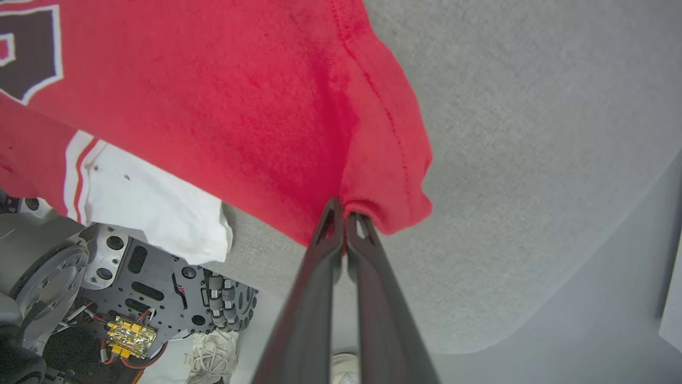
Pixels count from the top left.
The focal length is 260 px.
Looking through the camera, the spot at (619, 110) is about 7in away.
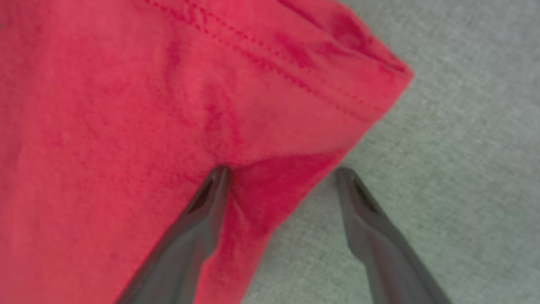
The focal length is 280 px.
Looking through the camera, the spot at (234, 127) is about 4in away.
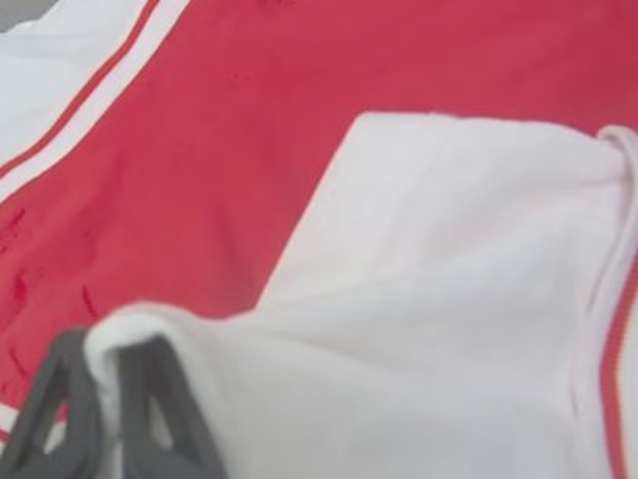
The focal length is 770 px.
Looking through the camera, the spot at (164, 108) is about 10in away.
